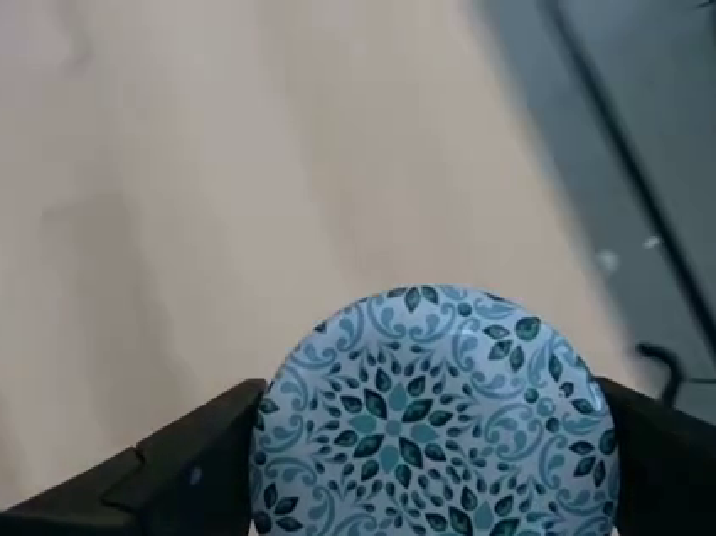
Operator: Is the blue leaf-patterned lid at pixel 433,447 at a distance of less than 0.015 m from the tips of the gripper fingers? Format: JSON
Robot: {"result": false}
